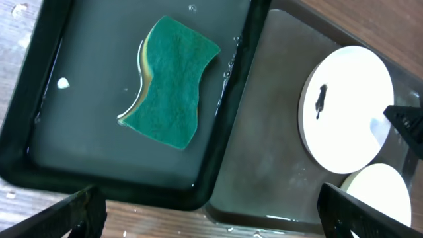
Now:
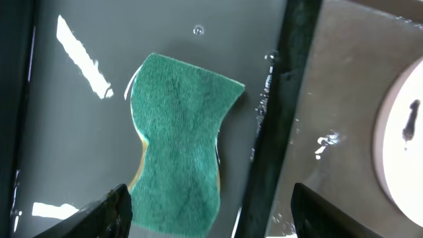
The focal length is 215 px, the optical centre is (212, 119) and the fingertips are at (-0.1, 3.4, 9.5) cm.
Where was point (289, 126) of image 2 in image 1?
[245, 80]
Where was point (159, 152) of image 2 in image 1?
[162, 81]
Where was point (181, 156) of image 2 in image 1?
[175, 87]
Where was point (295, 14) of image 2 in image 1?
[254, 12]
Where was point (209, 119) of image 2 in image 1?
[196, 66]
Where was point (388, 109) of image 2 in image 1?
[307, 87]
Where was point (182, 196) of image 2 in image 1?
[172, 116]
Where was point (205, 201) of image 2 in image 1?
[187, 123]
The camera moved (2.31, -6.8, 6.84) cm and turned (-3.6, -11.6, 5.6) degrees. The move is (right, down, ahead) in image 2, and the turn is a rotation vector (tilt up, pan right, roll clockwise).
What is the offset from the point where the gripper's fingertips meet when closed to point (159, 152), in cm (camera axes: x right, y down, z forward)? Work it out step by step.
Match in image 1: (162, 81)
Lens distortion: small
With the camera's turn undone = (162, 81) rotated by (3.6, 11.6, -5.6) degrees = (202, 71)
Parallax in y = 71 - 152 = -81 px
Pixels from centre = 71 - 119 = -48 px
Depth = (focal length · move down - pixels from centre · move ahead) / parallax = (215 · (-6.8) - (-48) · 6.84) / (-81) = (-1462 - (-328.32)) / (-81) = -1133.68 / (-81) = 14.0 cm
Right of the camera = (x - centre x) · depth / focal length = (159 - 212) · 14.0 / 215 = -3.5 cm
Down from the camera = (y - centre y) · depth / focal length = (152 - 119) · 14.0 / 215 = 2.1 cm
Offset = (right, down, depth) - fingertips = (-3.5, 2.1, 14.0) - (-0.1, 3.4, 9.5) = (-3.4, -1.3, 4.5) cm
Between the fingers? no
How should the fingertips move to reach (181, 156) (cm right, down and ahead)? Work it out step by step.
Match in image 1: (175, 87)
Lens distortion: small
With the camera's turn undone = (175, 87) rotated by (3.6, 11.6, -5.6) degrees = (215, 75)
Parallax in y = 75 - 156 = -81 px
Pixels from centre = 75 - 119 = -44 px
Depth = (focal length · move down - pixels from centre · move ahead) / parallax = (215 · (-6.8) - (-44) · 6.84) / (-81) = (-1462 - (-300.96)) / (-81) = -1161.04 / (-81) = 14.3 cm
Right of the camera = (x - centre x) · depth / focal length = (181 - 212) · 14.3 / 215 = -2.1 cm
Down from the camera = (y - centre y) · depth / focal length = (156 - 119) · 14.3 / 215 = 2.5 cm
Offset = (right, down, depth) - fingertips = (-2.1, 2.5, 14.3) - (-0.1, 3.4, 9.5) = (-2.0, -0.9, 4.8) cm
Between the fingers? no
